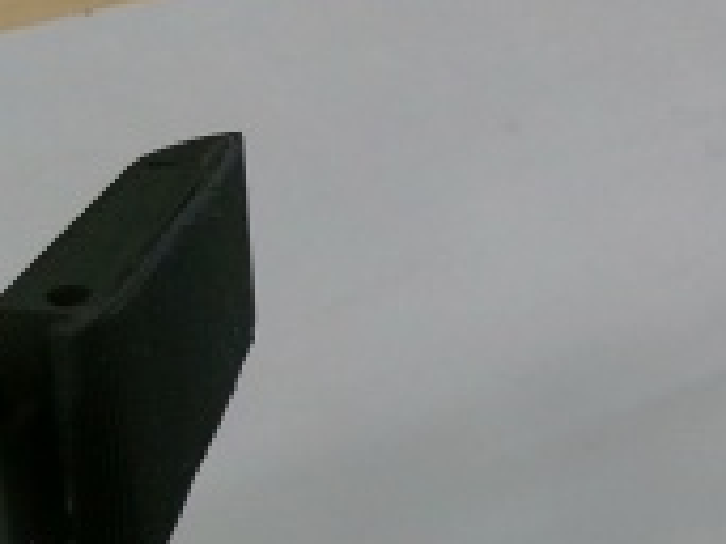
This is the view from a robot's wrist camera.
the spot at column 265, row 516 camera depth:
22.8 cm
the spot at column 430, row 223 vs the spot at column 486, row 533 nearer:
the spot at column 486, row 533
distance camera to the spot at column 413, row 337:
25.1 cm
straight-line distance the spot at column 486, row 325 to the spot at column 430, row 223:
3.9 cm
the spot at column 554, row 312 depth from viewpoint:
25.1 cm
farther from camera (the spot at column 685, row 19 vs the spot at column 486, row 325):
the spot at column 685, row 19
